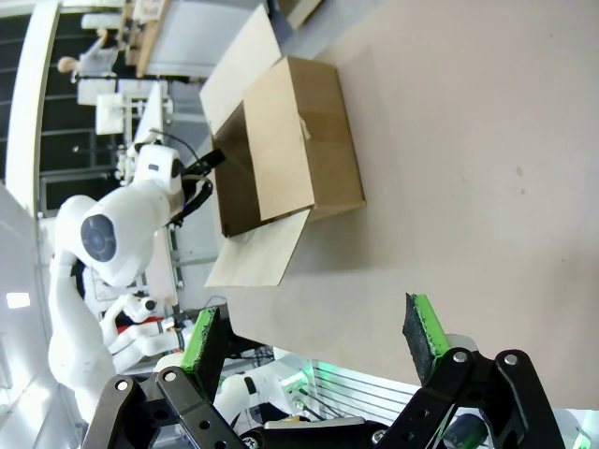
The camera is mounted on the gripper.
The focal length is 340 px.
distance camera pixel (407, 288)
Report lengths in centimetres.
48.5 cm.
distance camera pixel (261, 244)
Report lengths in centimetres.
56.7 cm.
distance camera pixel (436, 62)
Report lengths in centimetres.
38.6 cm.
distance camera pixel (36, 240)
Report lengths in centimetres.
410.6 cm.
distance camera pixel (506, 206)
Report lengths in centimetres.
34.2 cm.
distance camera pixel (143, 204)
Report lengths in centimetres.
42.1 cm.
